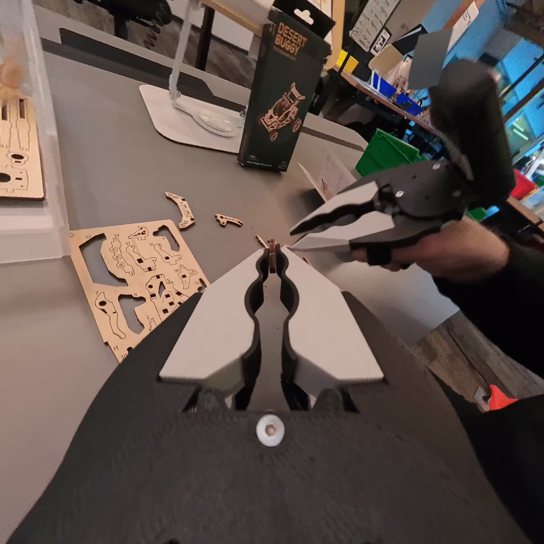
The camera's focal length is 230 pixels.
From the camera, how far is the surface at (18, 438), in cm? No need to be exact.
12 cm

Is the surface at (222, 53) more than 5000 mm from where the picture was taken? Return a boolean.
False

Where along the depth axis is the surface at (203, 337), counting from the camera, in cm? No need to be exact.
8 cm

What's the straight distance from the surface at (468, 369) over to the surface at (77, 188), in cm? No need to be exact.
215 cm

